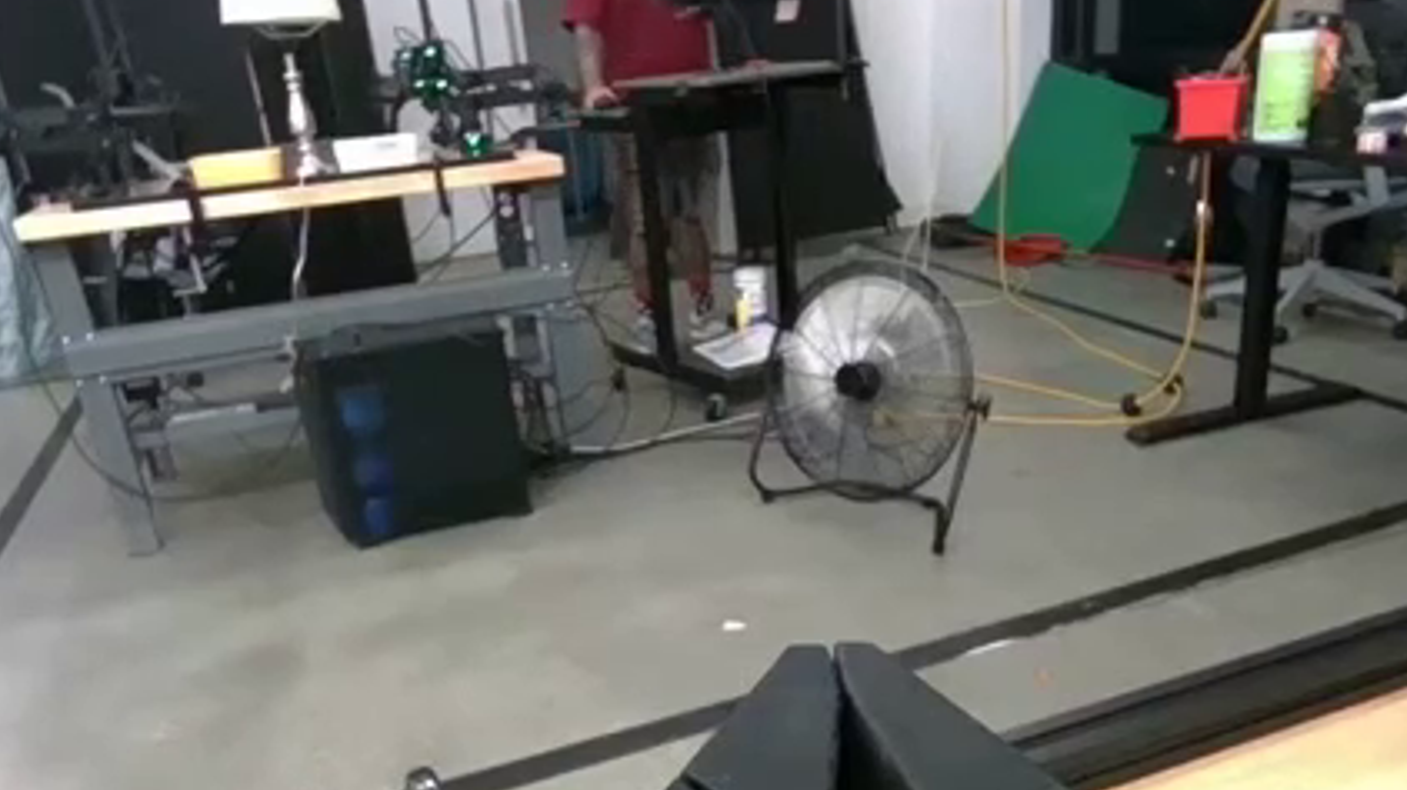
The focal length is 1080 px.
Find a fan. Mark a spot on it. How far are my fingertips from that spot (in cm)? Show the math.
Where the fingertips would meet: at (823, 693), depth ≈ 11.0 cm
Fan: at (871, 405), depth ≈ 232.7 cm
Forward = object depth - fingertip depth = 232.7 - 11.0 = 221.7 cm
Right of the fingertips ≈ 31.0 cm
Down from the fingertips ≈ -23.5 cm
Distance = √(forward² + right² + down²) = √(221.7² + 31.0² + (-23.5)²) = 225.1 cm
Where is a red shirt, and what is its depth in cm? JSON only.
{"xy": [651, 31], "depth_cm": 308.8}
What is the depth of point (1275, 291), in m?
2.684
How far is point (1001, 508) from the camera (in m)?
2.467
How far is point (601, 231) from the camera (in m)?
4.755
